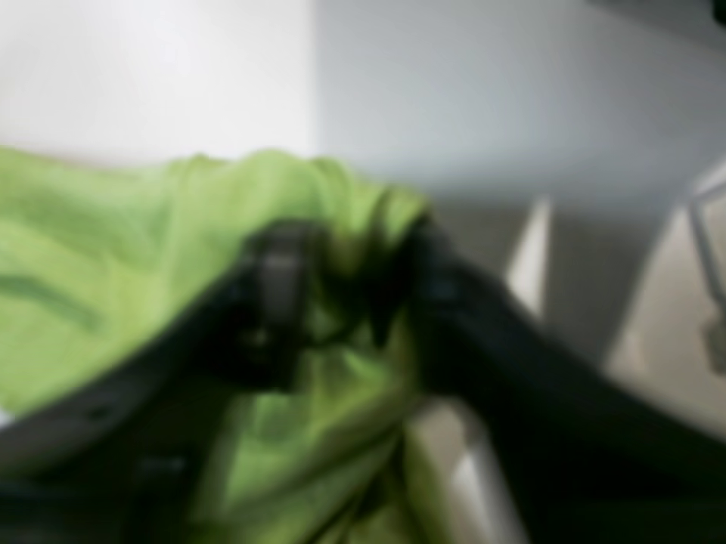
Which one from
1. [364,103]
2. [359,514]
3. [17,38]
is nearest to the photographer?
[359,514]

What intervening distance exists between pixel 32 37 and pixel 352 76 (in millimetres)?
300

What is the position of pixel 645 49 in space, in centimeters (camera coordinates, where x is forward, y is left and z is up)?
(22.8, -15.5, 12.2)

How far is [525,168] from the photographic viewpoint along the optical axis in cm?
21.9

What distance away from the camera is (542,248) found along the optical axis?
0.203 meters

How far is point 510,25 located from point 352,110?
4.28 inches

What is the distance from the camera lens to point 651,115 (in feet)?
0.706

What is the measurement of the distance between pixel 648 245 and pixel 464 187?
0.090m

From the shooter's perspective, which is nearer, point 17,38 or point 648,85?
point 648,85

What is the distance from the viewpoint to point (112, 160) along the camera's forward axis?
0.918 ft

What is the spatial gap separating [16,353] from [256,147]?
17.4cm

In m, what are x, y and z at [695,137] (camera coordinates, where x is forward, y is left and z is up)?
(0.207, -0.165, 0.067)

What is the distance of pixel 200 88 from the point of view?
285mm

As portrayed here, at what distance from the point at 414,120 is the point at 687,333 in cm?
17.1

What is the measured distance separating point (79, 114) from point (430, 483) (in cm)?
34.1

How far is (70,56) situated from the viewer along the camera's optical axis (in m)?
0.327

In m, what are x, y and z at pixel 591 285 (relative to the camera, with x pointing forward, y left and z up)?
(0.193, -0.105, -0.006)

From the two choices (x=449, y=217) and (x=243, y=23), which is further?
(x=243, y=23)

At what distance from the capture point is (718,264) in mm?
186

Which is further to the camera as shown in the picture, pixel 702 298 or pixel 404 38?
pixel 404 38

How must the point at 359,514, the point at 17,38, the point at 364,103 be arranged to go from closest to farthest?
the point at 359,514
the point at 364,103
the point at 17,38

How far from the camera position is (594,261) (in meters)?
0.197

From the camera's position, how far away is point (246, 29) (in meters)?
0.296
